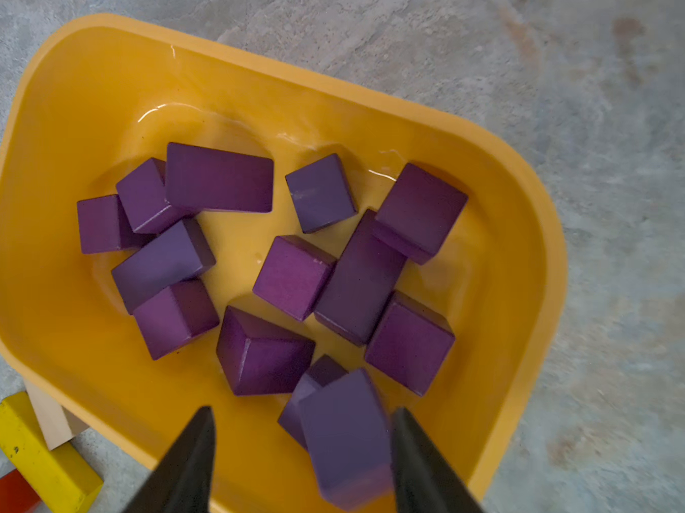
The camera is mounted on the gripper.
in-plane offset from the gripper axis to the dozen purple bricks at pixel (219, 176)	4.5 centimeters to the left, then 3.6 centimeters up
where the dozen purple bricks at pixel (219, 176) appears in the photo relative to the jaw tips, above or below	above
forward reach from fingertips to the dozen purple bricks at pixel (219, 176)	9.4 centimeters
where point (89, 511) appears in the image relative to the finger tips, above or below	below
